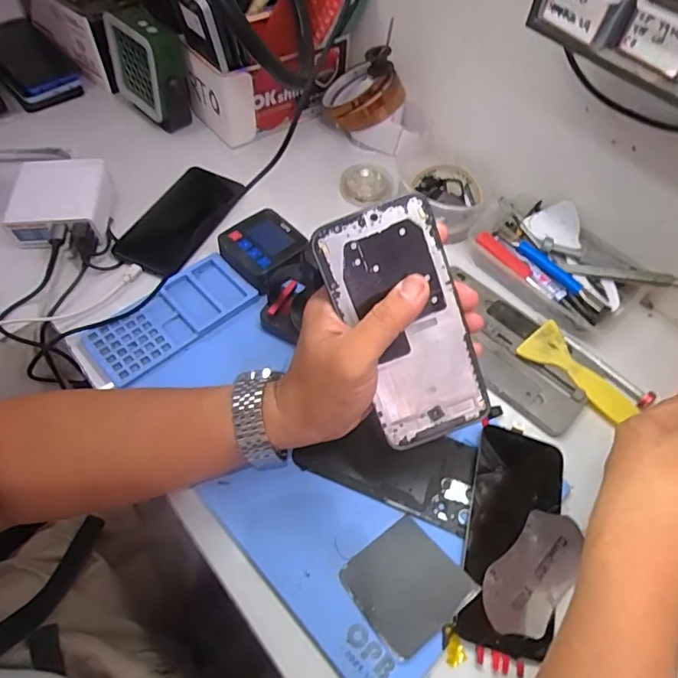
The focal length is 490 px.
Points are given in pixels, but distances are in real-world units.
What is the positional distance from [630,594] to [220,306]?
0.37 meters

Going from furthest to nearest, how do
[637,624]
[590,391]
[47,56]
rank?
[47,56], [590,391], [637,624]

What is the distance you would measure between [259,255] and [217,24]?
0.24 meters

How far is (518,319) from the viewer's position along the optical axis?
0.48 m

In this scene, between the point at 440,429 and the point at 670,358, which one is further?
the point at 670,358

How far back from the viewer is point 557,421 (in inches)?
16.81

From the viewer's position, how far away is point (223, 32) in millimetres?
499

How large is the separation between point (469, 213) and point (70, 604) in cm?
57.0

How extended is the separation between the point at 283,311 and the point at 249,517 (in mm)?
178

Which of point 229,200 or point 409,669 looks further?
point 229,200

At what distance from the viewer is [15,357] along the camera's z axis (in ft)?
1.54

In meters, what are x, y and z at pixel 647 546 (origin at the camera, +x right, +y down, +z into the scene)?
(0.166, 0.112, 0.265)

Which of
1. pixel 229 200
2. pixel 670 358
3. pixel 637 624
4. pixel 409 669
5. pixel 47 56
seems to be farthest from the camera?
pixel 47 56

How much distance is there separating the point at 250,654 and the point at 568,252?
0.52 m

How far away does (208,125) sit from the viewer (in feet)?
2.06

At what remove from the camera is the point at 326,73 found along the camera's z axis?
0.63 m

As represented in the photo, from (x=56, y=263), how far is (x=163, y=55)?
270 mm

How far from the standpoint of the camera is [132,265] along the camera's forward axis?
49.1 cm

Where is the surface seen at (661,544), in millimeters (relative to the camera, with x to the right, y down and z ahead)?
(173, 110, 264)

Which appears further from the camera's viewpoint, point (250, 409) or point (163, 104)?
point (163, 104)

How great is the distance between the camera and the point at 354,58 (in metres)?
0.64

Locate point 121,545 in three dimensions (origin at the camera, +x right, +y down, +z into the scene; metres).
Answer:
(-0.233, 0.221, 0.528)

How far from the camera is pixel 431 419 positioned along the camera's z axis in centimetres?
33.6
